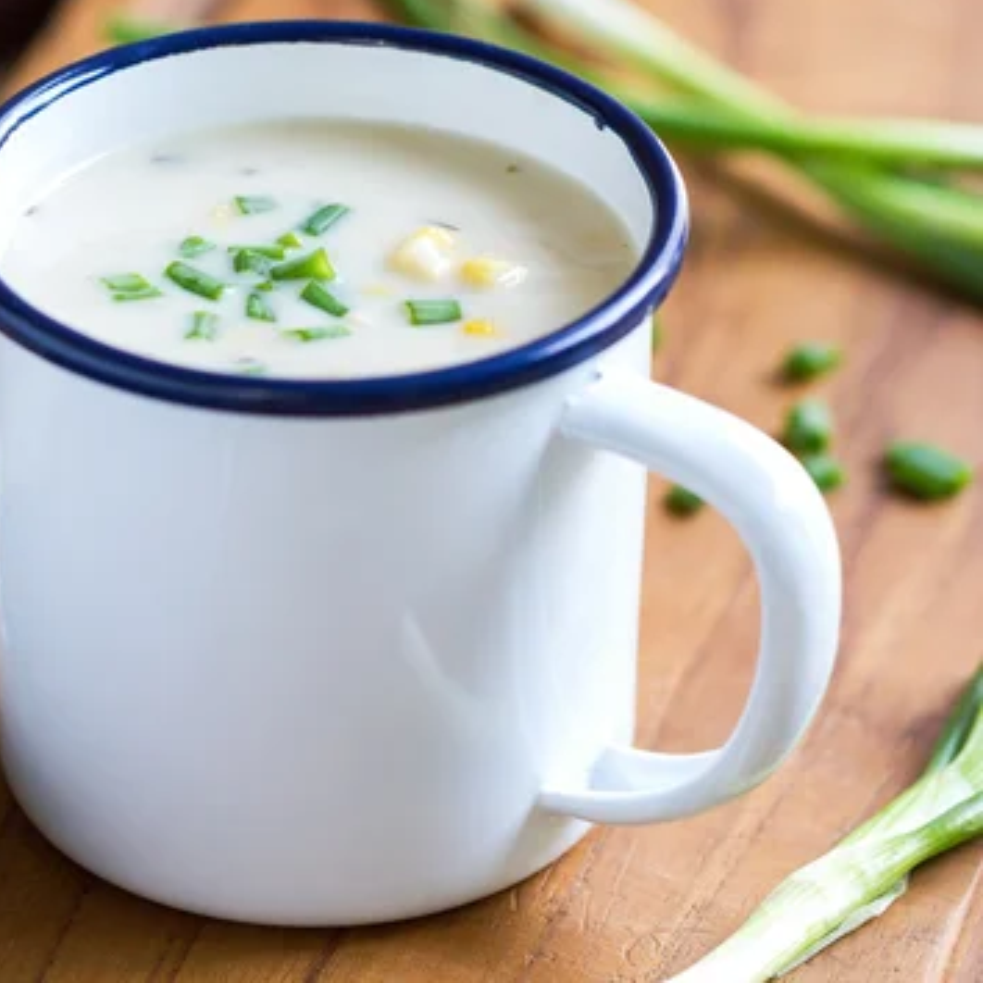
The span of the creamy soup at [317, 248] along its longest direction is 0.080 meters.
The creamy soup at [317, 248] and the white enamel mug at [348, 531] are 0.052 meters apart.
